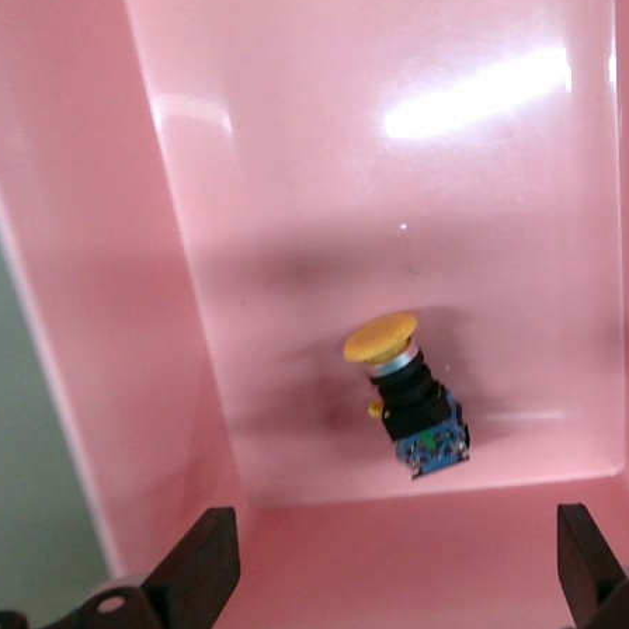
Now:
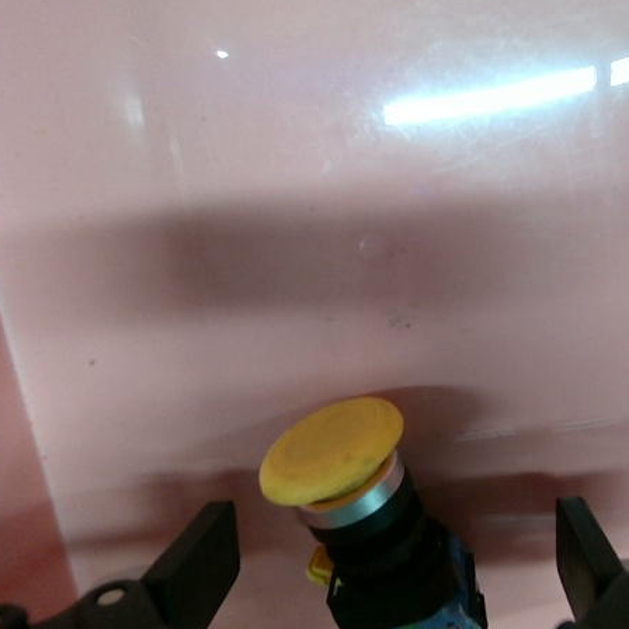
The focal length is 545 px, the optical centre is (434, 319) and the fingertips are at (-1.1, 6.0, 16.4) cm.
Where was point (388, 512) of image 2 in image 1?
[412, 367]
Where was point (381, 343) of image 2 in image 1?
[403, 283]
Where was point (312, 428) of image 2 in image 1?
[369, 328]
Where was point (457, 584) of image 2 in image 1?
[450, 410]
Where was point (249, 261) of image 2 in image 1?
[330, 245]
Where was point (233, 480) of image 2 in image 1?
[322, 369]
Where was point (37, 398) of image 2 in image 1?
[211, 327]
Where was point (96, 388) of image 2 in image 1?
[244, 317]
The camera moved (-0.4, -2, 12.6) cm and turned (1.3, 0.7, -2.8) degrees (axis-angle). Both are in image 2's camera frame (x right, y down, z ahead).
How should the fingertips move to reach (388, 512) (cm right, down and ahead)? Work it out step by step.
Match in image 1: (412, 367)
Lens distortion: small
Without the rotation = (412, 367) rotated by (-1.3, -0.7, 2.8) degrees = (403, 378)
Parallax in y = 378 - 512 = -134 px
Pixels from centre = 378 - 319 = 59 px
Depth = (focal length * move down - pixels from centre * move ahead) / parallax = (545 * (-2) - 59 * 12.6) / (-134) = (-1090 - 743.4) / (-134) = -1833.4 / (-134) = 13.7 cm
Right of the camera = (x - centre x) * depth / focal length = (388 - 434) * 13.7 / 545 = -1.2 cm
Down from the camera = (y - centre y) * depth / focal length = (512 - 319) * 13.7 / 545 = 4.9 cm
Offset = (right, down, depth) - fingertips = (-1.2, 4.9, 13.7) - (-1.1, 6.0, 16.4) = (-0.1, -1.1, -2.7) cm
Between the fingers? maybe
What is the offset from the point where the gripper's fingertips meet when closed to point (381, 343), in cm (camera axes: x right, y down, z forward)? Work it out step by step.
Match in image 1: (403, 283)
Lens distortion: small
Without the rotation = (403, 283) rotated by (-1.3, -0.7, 2.8) degrees = (398, 294)
Parallax in y = 294 - 343 = -49 px
Pixels from centre = 294 - 319 = -25 px
Depth = (focal length * move down - pixels from centre * move ahead) / parallax = (545 * (-2) - (-25) * 12.6) / (-49) = (-1090 - (-315)) / (-49) = -775 / (-49) = 15.8 cm
Right of the camera = (x - centre x) * depth / focal length = (381 - 434) * 15.8 / 545 = -1.5 cm
Down from the camera = (y - centre y) * depth / focal length = (343 - 319) * 15.8 / 545 = 0.7 cm
Offset = (right, down, depth) - fingertips = (-1.5, 0.7, 15.8) - (-1.1, 6.0, 16.4) = (-0.4, -5.3, -0.6) cm
Between the fingers? no
